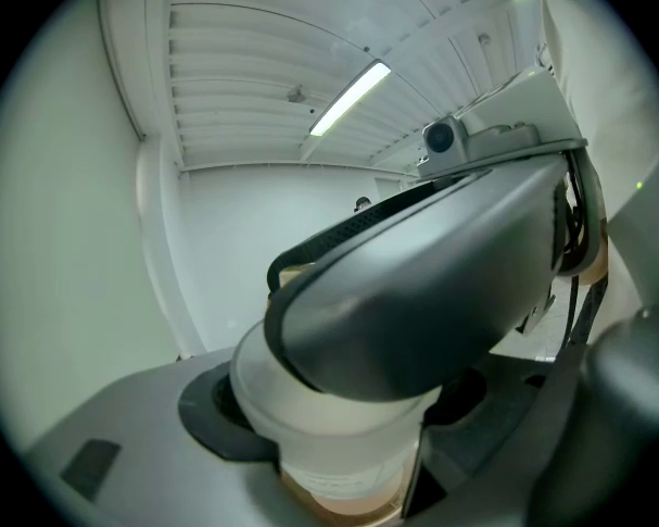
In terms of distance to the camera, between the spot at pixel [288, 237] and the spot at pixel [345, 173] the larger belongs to the spot at pixel [345, 173].
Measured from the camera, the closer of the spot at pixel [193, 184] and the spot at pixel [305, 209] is the spot at pixel [193, 184].
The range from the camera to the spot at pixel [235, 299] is 2.30 metres.
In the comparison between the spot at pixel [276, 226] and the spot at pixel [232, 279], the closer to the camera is the spot at pixel [232, 279].
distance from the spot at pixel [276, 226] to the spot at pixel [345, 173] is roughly 2.20 metres
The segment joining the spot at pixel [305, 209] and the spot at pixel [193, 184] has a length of 1.94 metres.
